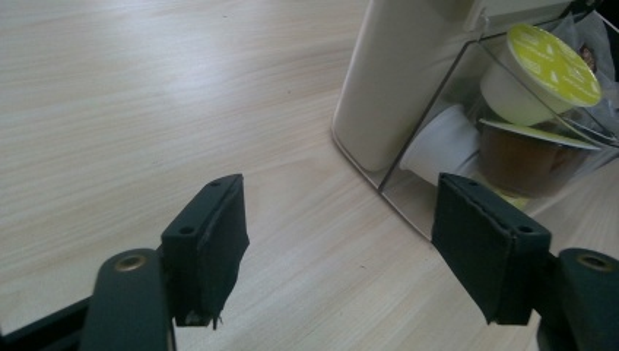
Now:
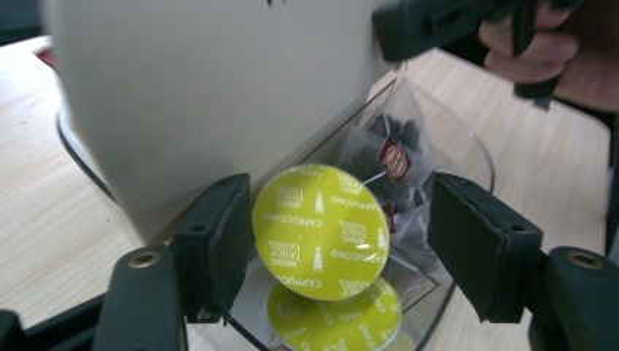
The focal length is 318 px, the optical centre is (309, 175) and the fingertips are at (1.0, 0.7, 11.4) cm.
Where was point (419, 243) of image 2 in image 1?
[606, 113]
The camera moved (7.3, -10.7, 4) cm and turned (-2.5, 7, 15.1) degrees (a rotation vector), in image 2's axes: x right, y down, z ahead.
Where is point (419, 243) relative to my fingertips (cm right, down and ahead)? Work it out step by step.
Match in image 1: (606, 113)
Lens distortion: small
With the camera's turn undone = (606, 113) rotated by (2.5, -7, -15.1) degrees = (519, 40)
Disparity in y = 40 - 243 = -203 px
Pixels from centre = 40 - 175 = -135 px
Depth = (focal length * move down - pixels from centre * move ahead) / disparity = (318 * (-10.7) - (-135) * 4) / (-203) = (-3402.6 - (-540)) / (-203) = -2862.6 / (-203) = 14.1 cm
Right of the camera = (x - centre x) * depth / focal length = (419 - 309) * 14.1 / 318 = 4.9 cm
Down from the camera = (y - centre y) * depth / focal length = (243 - 175) * 14.1 / 318 = 3.0 cm
From the fingertips = (right, down, depth) - fingertips = (4.9, 3.0, 14.1) - (1.0, 0.7, 11.4) = (3.9, 2.3, 2.7) cm
Between the fingers? no
